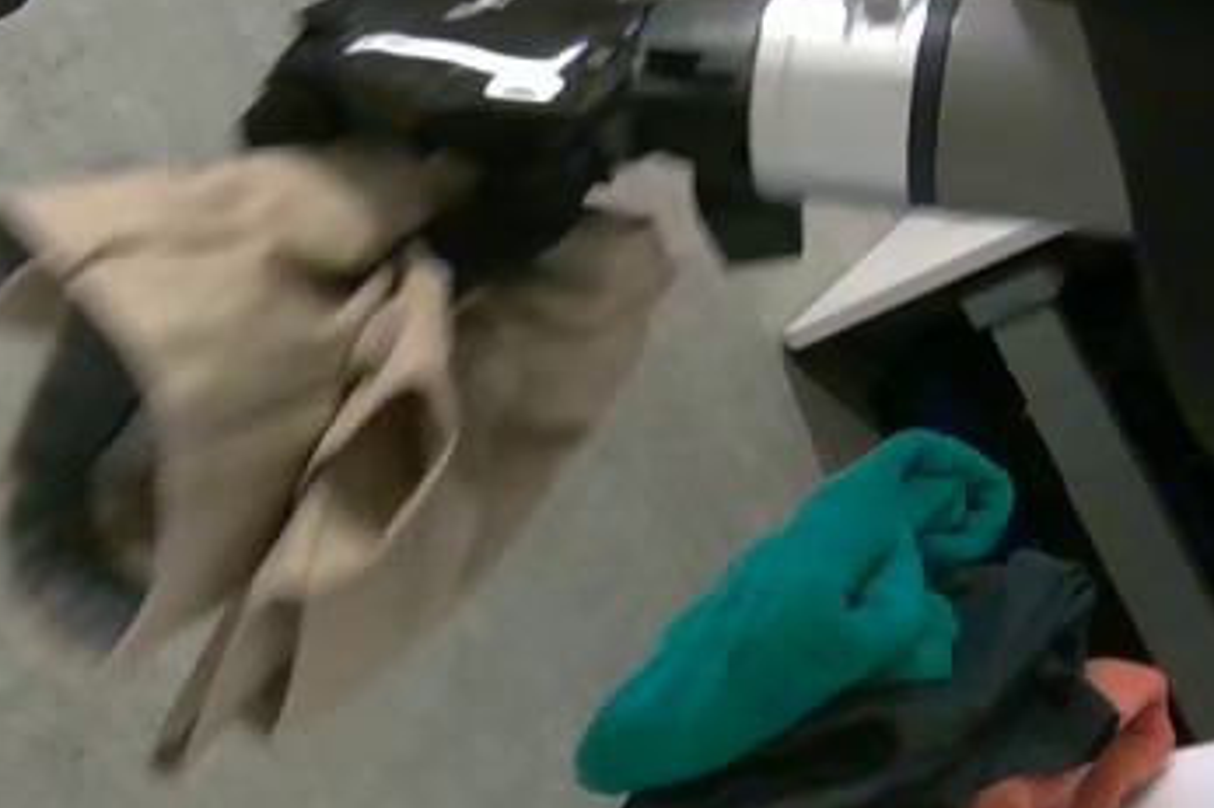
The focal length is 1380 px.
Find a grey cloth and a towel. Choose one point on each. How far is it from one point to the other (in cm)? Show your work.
Grey cloth: at (897, 753), depth ~ 57.2 cm
Towel: at (827, 610), depth ~ 57.5 cm
Difference in the image plane ~ 6.6 cm
Depth difference = 57.5 - 57.2 = 0.3 cm
Distance = sqrt(difference in the image plane**2 + depth difference**2) = sqrt(6.6**2 + 0.3**2) = 6.6 cm
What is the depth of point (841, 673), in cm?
58.0
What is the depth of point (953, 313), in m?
1.870
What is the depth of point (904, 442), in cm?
65.0
